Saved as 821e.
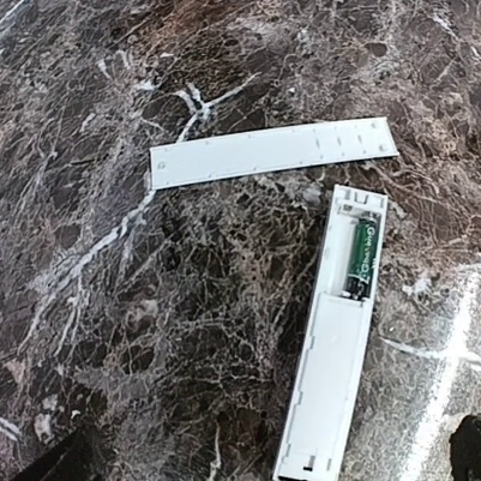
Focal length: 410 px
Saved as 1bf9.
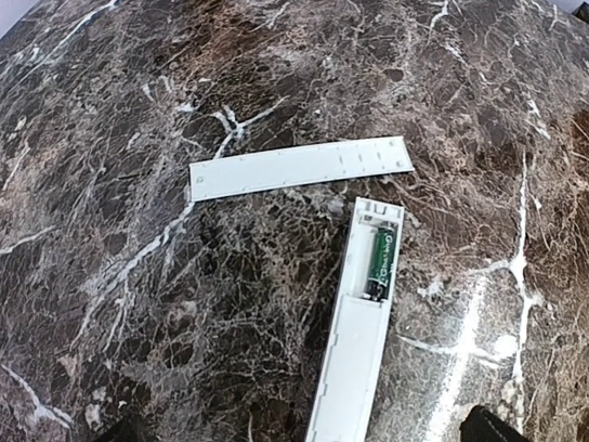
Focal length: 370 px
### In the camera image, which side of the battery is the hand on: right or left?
Left.

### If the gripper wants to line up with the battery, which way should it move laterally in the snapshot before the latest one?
Right.

